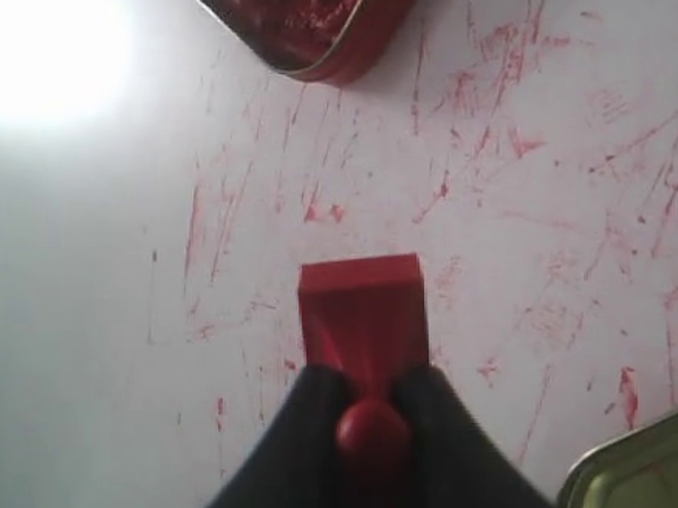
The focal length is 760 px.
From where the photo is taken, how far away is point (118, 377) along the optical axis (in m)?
0.344

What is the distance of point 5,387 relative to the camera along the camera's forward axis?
0.407 metres

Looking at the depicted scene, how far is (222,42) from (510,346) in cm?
17.6

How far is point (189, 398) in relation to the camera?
311 millimetres

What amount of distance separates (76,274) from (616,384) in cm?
26.4

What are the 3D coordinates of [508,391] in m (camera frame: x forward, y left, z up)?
(0.221, -0.049, -0.040)

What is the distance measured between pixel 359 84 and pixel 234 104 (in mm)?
64

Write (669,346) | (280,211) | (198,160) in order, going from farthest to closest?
(198,160) > (280,211) > (669,346)

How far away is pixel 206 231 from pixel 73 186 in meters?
0.104

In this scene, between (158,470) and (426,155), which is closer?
(426,155)

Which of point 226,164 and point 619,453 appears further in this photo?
point 226,164

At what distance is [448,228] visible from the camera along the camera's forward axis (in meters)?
0.239

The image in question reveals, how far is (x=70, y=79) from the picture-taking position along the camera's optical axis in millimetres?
388

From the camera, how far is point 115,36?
364mm

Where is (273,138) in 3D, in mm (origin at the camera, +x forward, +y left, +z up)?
(292, 25, 44)

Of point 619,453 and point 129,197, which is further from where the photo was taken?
point 129,197

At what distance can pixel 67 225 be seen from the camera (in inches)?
14.97

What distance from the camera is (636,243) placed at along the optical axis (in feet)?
0.660

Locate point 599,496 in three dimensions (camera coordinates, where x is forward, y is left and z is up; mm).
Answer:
(198, -67, -62)

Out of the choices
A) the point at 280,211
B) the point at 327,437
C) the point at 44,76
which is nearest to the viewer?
the point at 327,437

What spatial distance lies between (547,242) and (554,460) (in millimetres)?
60

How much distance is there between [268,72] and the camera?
0.971ft

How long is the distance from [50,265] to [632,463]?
296mm
